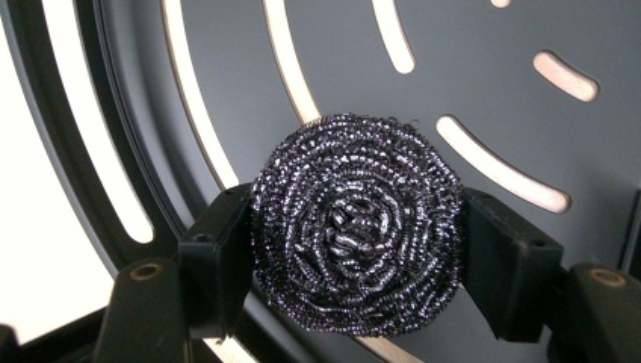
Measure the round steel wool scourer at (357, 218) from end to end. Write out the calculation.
Real span ≈ 5.5 cm
Endpoints: (357, 117), (357, 335)
Apparent span = 335 - 117 = 218 px
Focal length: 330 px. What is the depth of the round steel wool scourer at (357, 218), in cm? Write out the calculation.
Depth = focal length · real span / apparent span = 330 · 5.5 / 218 = 8.3 cm
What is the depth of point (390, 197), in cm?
8.0
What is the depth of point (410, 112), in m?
0.124
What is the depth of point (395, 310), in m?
0.082
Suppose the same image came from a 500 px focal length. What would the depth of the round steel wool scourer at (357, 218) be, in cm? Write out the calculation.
Depth = focal length · real span / apparent span = 500 · 5.5 / 218 = 12.6 cm
